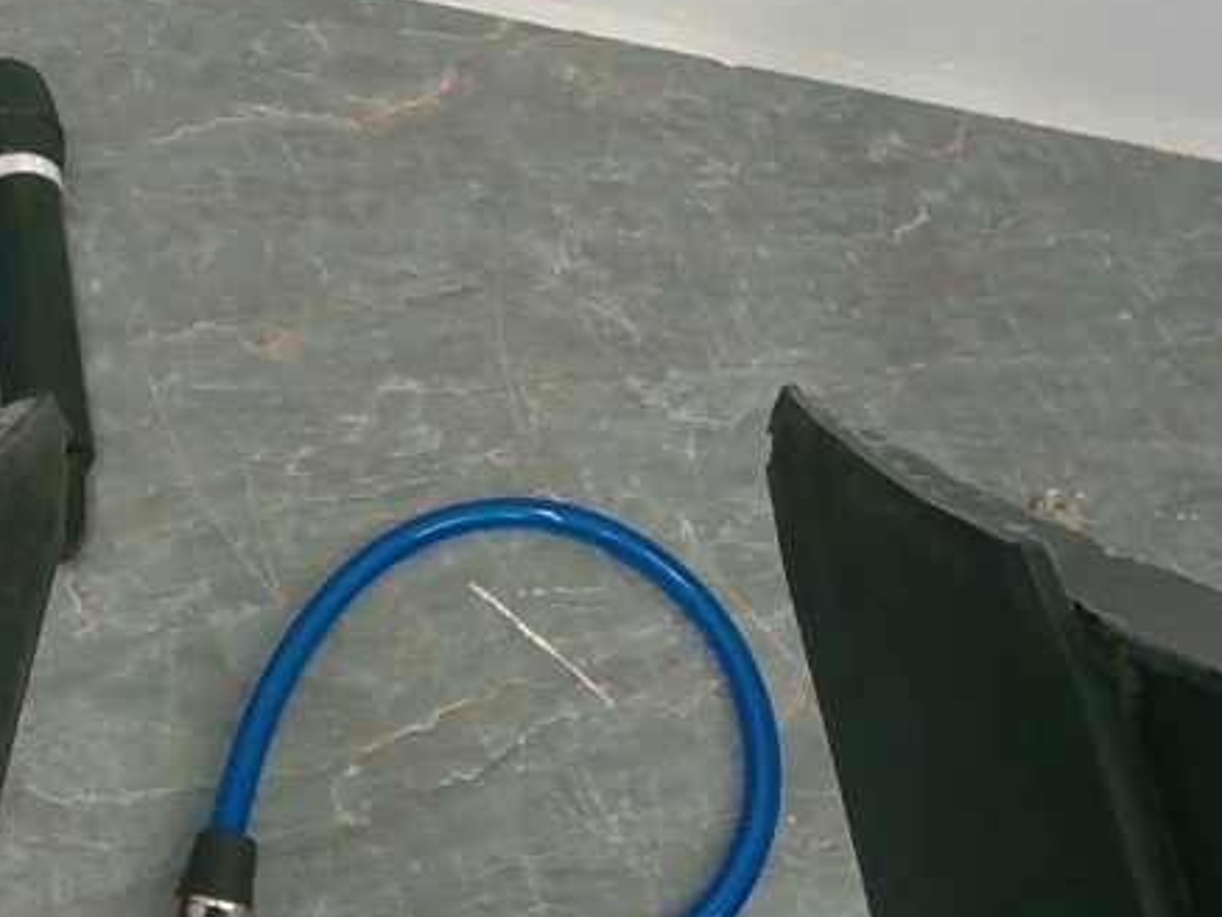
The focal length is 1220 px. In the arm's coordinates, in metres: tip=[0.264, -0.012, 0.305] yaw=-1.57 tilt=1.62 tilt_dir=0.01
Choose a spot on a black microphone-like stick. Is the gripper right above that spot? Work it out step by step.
Black microphone-like stick: pixel (9, 127)
Going straight down, the gripper lands: below the picture
Error right in the picture ~ -0.128 m
Error up in the picture ~ 0.309 m
Picture right, in the arm's axes = (cos(yaw), sin(yaw)) = (cos(-1.57), sin(-1.57)) = (0.001, -1.000)
Picture up, in the arm's axes = (-sin(yaw), cos(yaw)) = (1.000, 0.001)
Move = error right * picture right + error up * picture up = -0.128 * (0.001, -1.000) + 0.309 * (1.000, 0.001) = (0.309, 0.128) m
New position = tip + move = (0.264, -0.012) + (0.309, 0.128) = (0.573, 0.116) m
Distance to move = sqrt(0.309**2 + 0.128**2) = 0.334 m
Lined up (within 0.02 m)? 0.334 >= 0.02, so no
